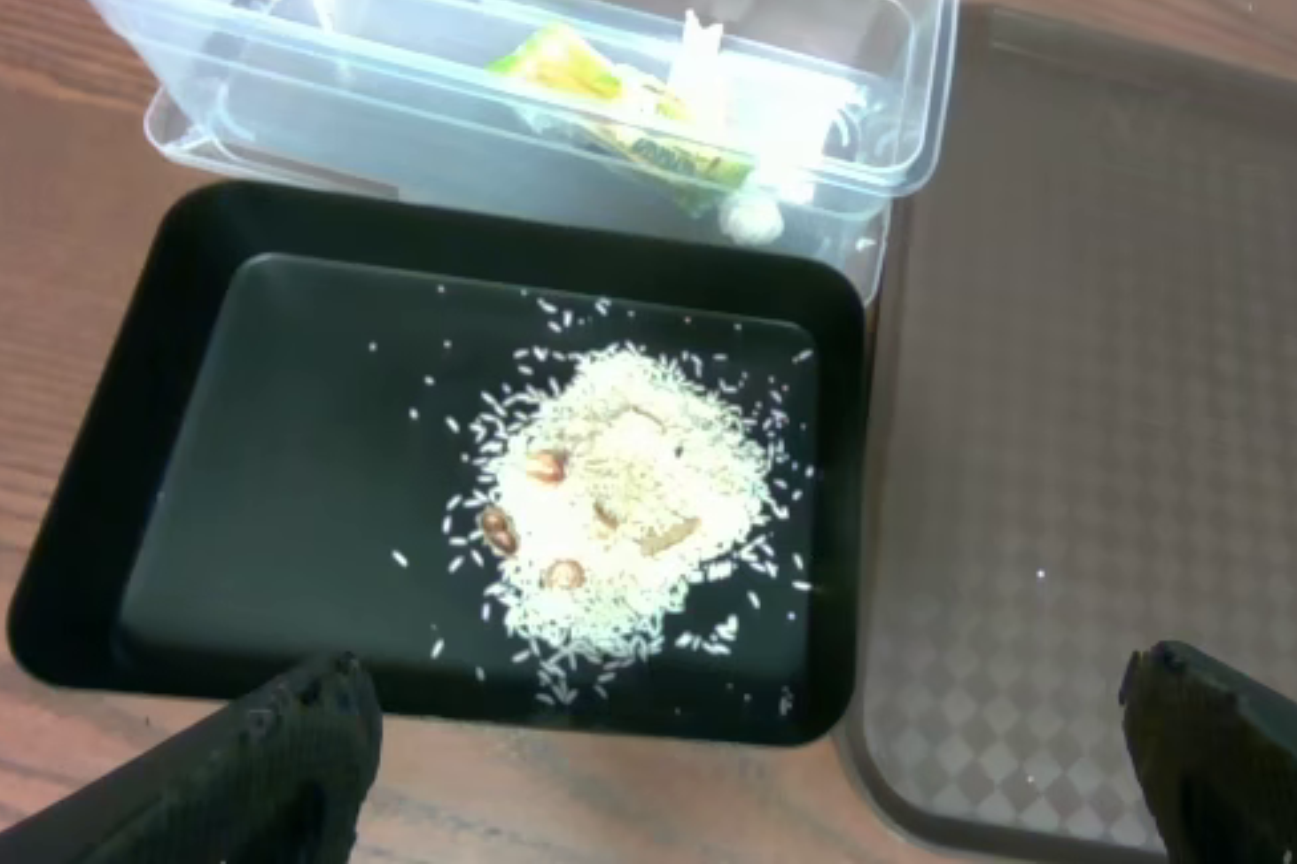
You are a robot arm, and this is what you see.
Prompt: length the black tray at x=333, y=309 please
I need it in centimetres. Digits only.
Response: 27.5

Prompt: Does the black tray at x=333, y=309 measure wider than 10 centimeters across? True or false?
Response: true

